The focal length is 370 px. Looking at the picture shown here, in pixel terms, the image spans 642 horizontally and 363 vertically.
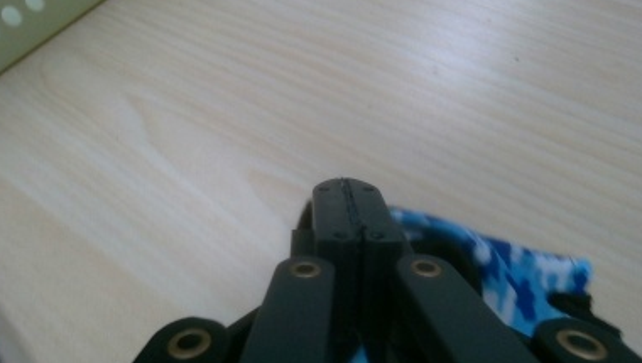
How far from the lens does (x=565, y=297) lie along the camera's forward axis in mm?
128

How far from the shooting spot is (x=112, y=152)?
17.9 centimetres

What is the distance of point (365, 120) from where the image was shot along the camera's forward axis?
190 millimetres

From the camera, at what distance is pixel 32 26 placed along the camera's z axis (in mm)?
206

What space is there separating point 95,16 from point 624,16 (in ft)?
1.09

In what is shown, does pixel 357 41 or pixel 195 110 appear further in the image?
pixel 357 41

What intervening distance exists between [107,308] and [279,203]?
0.266 ft

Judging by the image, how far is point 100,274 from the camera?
5.85 inches

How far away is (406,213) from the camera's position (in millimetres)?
159

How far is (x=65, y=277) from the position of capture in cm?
14.8

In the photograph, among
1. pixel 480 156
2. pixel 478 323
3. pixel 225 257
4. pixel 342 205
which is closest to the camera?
pixel 478 323

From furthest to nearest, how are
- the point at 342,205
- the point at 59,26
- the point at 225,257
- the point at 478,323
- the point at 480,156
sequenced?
the point at 59,26, the point at 480,156, the point at 225,257, the point at 342,205, the point at 478,323

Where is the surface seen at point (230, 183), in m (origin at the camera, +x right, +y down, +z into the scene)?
(-0.042, 0.001, 0.171)

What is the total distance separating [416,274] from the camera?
0.232 ft

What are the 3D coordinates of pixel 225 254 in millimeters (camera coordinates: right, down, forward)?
(-40, 31, 154)

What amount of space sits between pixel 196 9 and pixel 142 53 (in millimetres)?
48

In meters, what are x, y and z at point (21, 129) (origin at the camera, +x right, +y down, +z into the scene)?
(-0.157, -0.028, 0.186)

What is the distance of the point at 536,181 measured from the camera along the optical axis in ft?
0.57

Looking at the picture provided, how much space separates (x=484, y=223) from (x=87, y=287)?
0.555 ft

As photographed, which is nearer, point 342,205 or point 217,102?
point 342,205

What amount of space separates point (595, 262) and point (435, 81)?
0.11 meters

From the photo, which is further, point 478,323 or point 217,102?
point 217,102

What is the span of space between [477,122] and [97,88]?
206 millimetres
